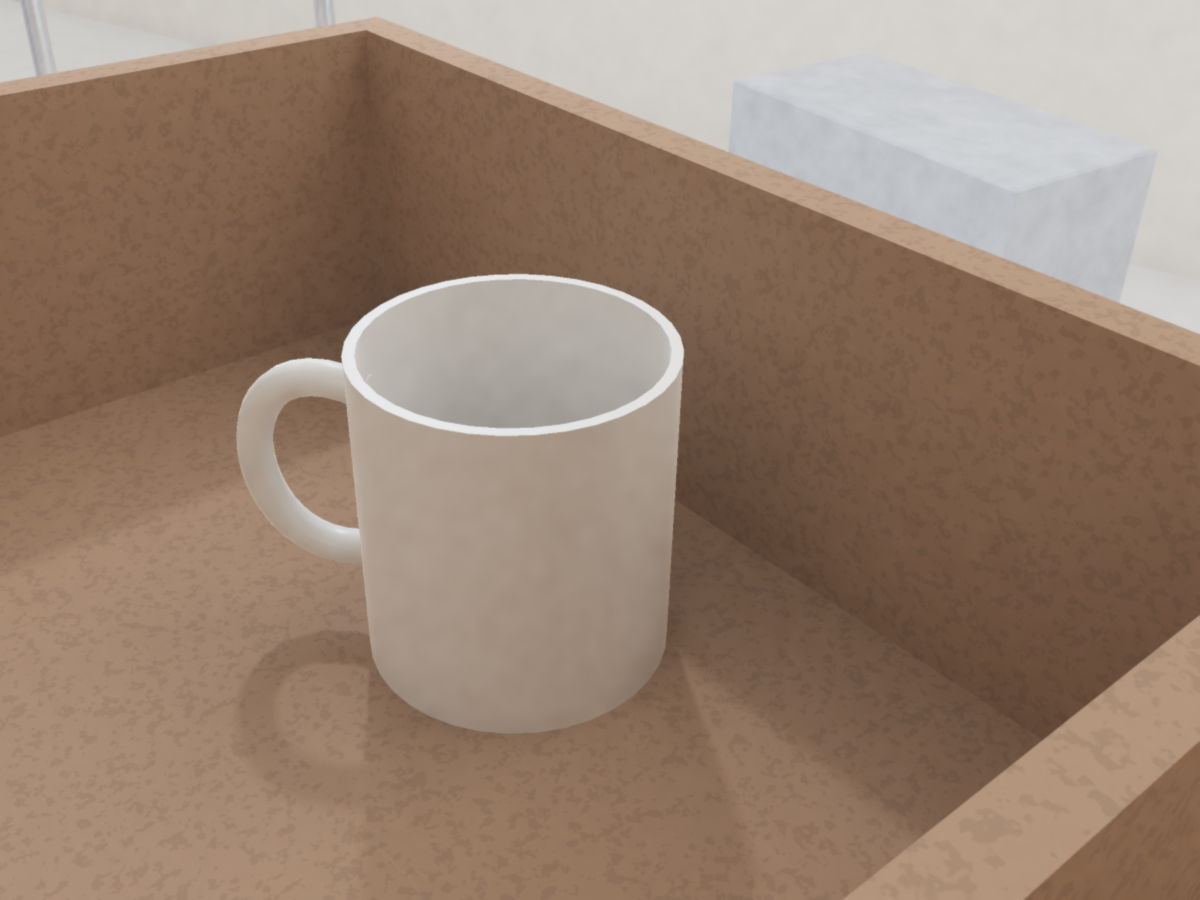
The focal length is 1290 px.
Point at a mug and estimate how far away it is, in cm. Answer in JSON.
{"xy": [497, 520], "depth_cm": 30.2}
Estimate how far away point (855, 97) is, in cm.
197.6
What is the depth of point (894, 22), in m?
2.628
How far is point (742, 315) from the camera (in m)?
0.375
